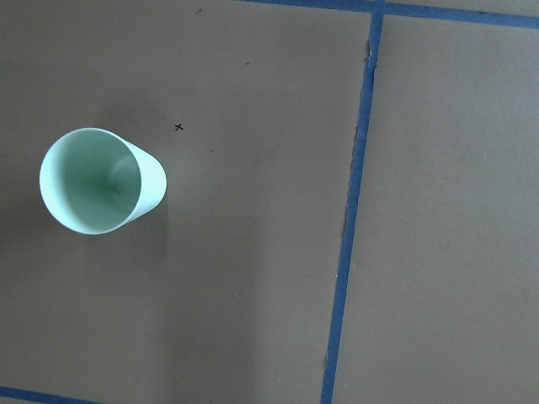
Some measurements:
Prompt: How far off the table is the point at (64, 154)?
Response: ~70 millimetres

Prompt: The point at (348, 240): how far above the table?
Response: ~0 millimetres

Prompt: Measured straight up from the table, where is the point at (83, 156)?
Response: ~48 millimetres

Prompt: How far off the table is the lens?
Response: ~351 millimetres

